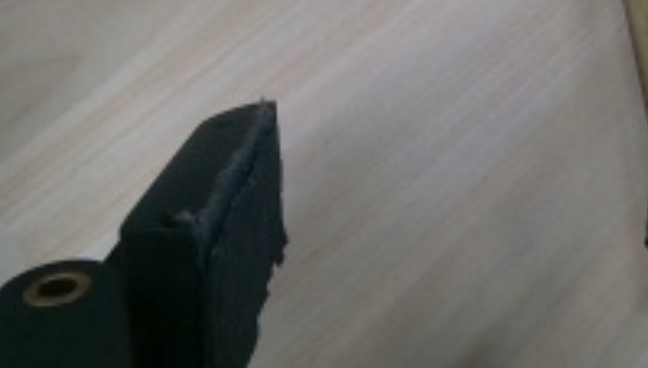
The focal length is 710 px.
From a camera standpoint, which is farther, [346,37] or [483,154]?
[346,37]

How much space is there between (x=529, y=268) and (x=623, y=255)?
0.022m

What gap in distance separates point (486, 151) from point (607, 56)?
0.150 feet

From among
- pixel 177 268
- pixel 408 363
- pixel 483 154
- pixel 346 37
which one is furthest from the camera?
pixel 346 37

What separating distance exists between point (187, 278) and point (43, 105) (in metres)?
0.131

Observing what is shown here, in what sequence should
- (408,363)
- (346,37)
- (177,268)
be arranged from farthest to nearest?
(346,37) > (408,363) > (177,268)

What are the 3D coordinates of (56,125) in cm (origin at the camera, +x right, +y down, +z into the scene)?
(-6.6, -1.5, 18.3)

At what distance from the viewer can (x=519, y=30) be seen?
0.187 meters

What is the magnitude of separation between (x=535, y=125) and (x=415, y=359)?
0.215 ft

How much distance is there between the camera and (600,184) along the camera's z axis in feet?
0.536

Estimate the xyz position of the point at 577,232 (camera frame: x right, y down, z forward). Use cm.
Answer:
(5.8, 1.1, 15.8)

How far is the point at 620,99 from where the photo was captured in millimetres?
174

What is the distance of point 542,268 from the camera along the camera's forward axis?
0.155 metres

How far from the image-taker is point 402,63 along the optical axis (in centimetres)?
18.5

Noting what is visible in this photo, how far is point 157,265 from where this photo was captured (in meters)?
0.073

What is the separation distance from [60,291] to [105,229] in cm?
9.9

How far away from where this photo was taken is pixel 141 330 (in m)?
0.075

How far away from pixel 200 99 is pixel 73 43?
0.135ft

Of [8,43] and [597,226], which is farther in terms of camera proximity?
[8,43]

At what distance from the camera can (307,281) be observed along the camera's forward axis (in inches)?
6.25

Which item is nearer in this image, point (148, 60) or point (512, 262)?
point (512, 262)

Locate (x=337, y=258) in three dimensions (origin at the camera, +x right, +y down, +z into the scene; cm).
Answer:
(0.3, 1.6, 16.0)

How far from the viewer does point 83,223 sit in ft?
0.557
